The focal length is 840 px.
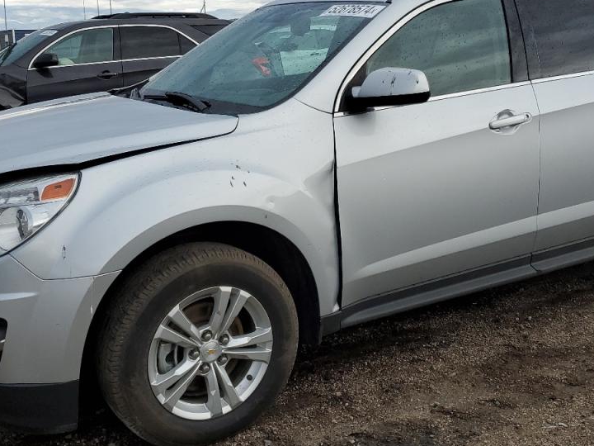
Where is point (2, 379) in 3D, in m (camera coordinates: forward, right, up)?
(2.93, -1.01, -0.53)

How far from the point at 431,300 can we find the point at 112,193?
1.59m

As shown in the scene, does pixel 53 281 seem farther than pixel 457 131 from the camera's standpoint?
No

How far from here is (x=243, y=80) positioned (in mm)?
3816

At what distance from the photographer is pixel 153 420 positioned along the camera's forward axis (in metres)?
3.09

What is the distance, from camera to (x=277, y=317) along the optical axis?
3297 millimetres

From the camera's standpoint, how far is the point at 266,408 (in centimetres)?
338

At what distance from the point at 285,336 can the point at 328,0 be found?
175 centimetres

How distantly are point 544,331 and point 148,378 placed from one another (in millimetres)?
2279

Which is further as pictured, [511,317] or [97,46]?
[97,46]

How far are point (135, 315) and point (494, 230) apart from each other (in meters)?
1.78

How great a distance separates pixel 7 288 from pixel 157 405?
0.69 metres

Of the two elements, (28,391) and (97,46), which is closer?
(28,391)

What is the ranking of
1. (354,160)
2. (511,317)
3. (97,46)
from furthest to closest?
1. (97,46)
2. (511,317)
3. (354,160)

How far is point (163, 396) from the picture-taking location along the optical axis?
312cm

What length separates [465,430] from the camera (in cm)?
335

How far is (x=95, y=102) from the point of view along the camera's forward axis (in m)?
4.00

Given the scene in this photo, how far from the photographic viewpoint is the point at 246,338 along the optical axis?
3.24m

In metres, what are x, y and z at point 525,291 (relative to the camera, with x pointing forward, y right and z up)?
(5.03, 1.38, -0.42)

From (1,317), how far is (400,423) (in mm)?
1611

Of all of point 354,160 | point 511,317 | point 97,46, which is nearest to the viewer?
point 354,160

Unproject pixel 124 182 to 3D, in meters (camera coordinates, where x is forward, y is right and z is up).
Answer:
(3.01, -0.61, 0.14)

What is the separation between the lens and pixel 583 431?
10.8 ft
